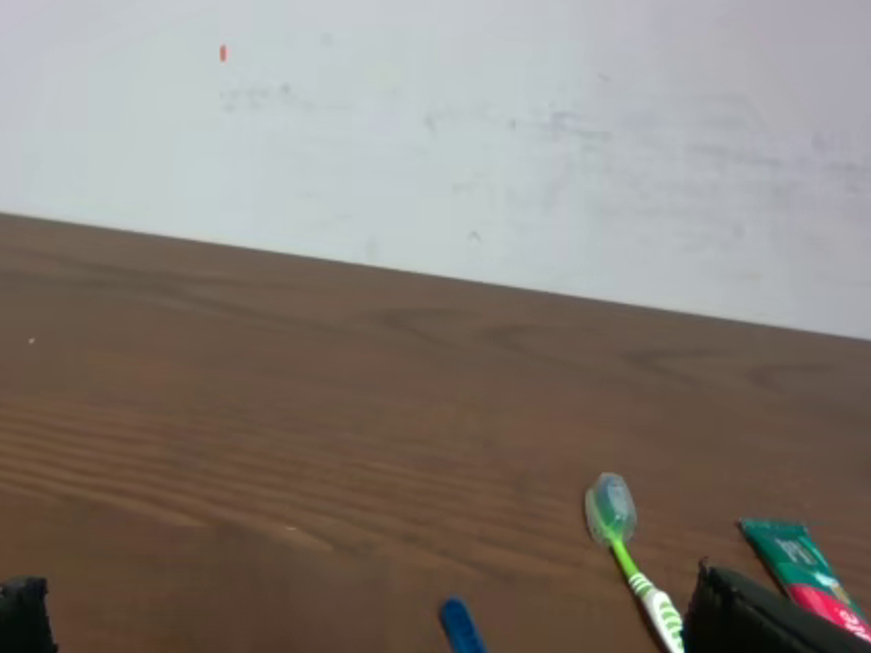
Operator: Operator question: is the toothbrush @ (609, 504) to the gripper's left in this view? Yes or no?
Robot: No.
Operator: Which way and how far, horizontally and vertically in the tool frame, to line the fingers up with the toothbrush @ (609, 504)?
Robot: 13.0 cm right, 14.0 cm down.
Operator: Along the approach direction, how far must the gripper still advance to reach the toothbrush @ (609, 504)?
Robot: ~20.7 cm.
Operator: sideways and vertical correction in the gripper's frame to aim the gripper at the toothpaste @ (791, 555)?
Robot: 21.9 cm right, 15.7 cm down.
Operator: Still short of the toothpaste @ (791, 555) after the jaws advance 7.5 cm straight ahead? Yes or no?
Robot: Yes.
